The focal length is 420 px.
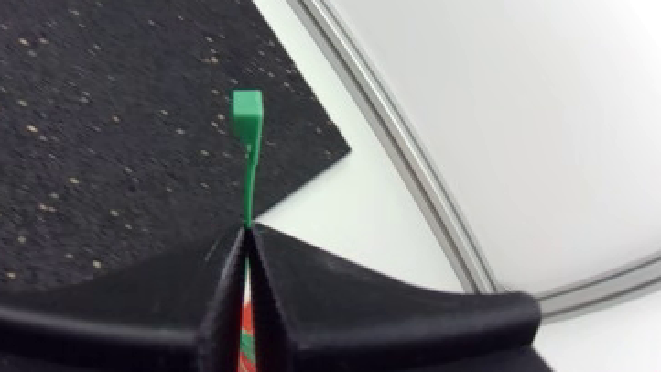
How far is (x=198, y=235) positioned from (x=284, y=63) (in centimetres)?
25.4

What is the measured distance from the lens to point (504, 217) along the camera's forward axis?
0.587 m

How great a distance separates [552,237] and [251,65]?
486 millimetres

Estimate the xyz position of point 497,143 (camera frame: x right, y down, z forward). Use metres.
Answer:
(0.234, -0.051, 0.548)

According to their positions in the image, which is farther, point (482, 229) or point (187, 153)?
point (482, 229)

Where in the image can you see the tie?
[249,153]

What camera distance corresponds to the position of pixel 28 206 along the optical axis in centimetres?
26.2

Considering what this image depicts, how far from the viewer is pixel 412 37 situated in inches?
21.59

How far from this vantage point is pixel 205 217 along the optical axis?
369 mm

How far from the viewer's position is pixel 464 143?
577 millimetres

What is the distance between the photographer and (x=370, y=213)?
536mm

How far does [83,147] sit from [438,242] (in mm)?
500

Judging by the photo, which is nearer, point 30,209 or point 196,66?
point 30,209

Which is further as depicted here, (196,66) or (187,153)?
(196,66)

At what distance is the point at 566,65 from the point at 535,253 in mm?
281

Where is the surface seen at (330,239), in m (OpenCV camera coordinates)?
(0.001, 0.061, 0.476)

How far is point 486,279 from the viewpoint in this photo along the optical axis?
0.615m

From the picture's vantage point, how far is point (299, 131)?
481mm
